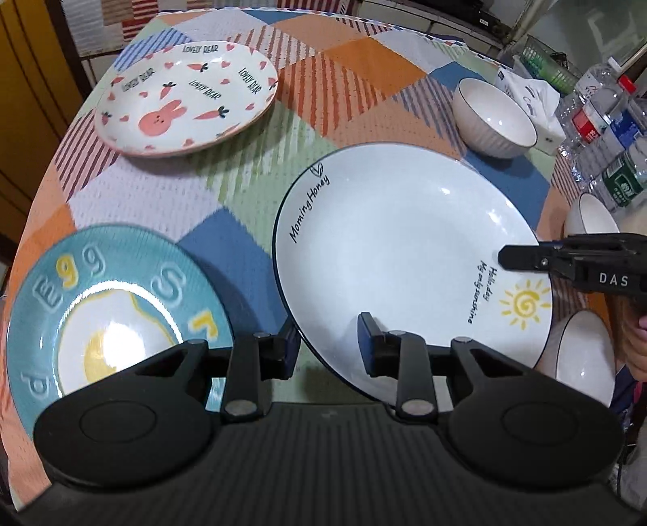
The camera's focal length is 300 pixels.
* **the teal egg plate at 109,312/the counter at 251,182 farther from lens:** the counter
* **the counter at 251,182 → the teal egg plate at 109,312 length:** 6.2 inches
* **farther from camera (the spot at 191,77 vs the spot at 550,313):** the spot at 191,77
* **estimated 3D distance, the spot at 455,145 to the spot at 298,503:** 14.5 inches
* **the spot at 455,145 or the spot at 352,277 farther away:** the spot at 455,145
